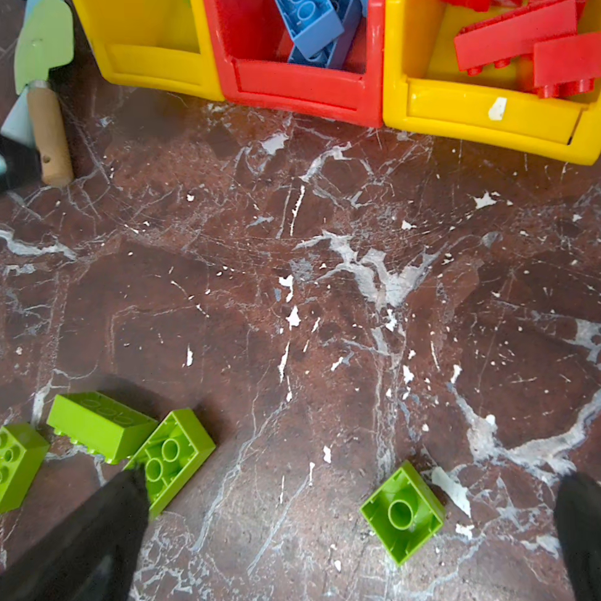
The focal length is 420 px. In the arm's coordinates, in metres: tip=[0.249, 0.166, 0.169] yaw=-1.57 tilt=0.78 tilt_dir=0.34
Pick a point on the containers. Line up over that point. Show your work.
Containers: pixel (299, 94)
Going straight down, the gripper lands at: (427, 415)
Offset right in the picture: about -0.068 m
Offset up in the picture: about 0.187 m
Picture right, in the arm's axes = (cos(yaw), sin(yaw)) = (cos(-1.57), sin(-1.57)) = (0.001, -1.000)
Picture up, in the arm's axes = (-sin(yaw), cos(yaw)) = (1.000, 0.001)
Move = offset right * picture right + offset up * picture up = -0.068 * (0.001, -1.000) + 0.187 * (1.000, 0.001) = (0.187, 0.068) m
Target = tip + move = (0.249, 0.166) + (0.187, 0.068) = (0.436, 0.234) m
Distance to move = sqrt(0.187^2 + 0.068^2) = 0.199 m
Lined up before the move (within 0.02 m)? 0.199 >= 0.02, so no
